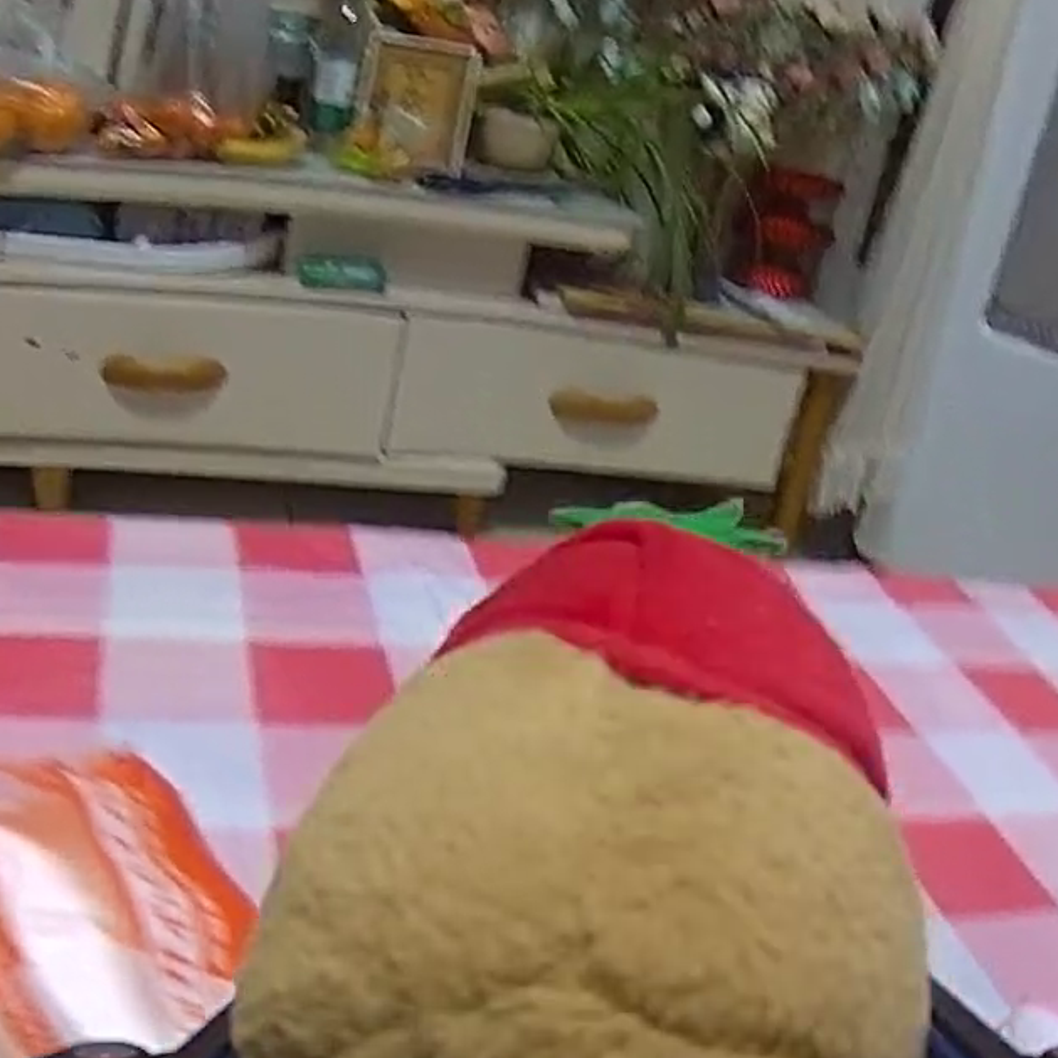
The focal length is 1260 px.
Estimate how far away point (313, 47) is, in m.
1.31
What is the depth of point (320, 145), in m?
1.32
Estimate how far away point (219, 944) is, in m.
0.23
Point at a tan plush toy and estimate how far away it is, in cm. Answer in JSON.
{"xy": [586, 979], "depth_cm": 9.9}
